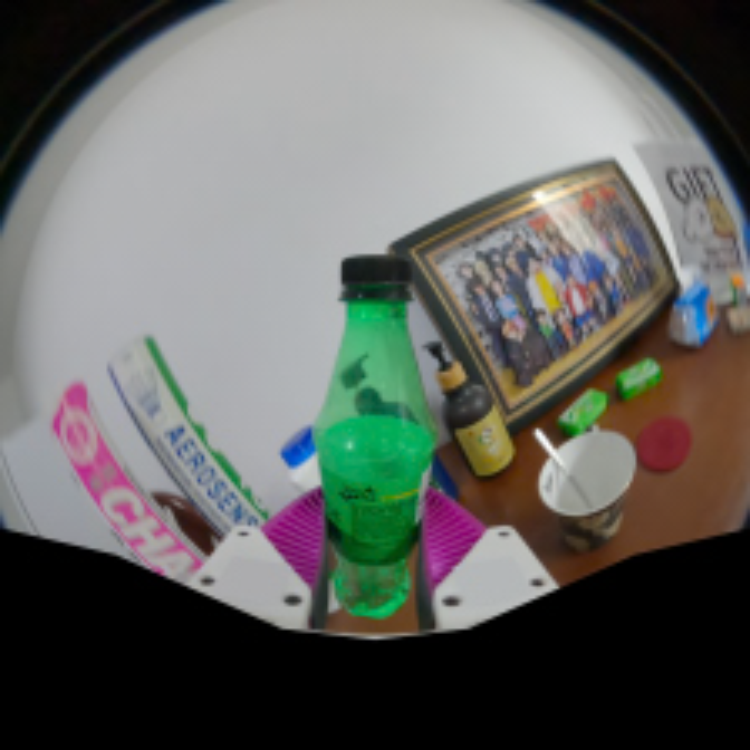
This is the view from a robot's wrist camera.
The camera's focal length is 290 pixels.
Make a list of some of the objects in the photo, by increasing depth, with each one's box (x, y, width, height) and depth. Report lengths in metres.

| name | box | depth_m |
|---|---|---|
| paper cup | [539, 429, 97, 123] | 0.202 |
| blue bottle cap | [281, 425, 34, 44] | 0.314 |
| green small packet | [559, 388, 50, 47] | 0.336 |
| framed group photo | [388, 161, 288, 271] | 0.405 |

